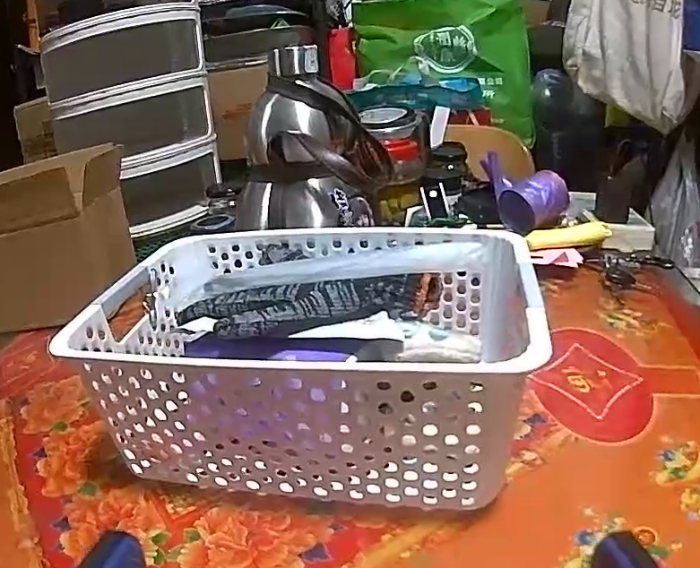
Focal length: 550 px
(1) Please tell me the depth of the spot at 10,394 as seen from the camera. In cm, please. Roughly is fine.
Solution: 51
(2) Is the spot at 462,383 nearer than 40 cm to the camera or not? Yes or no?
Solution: yes
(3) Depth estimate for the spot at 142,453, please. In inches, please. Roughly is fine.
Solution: 14
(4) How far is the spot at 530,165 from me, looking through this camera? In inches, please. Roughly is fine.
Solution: 42
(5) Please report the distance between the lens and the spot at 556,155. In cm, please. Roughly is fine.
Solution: 119
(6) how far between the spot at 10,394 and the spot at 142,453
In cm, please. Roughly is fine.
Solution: 28
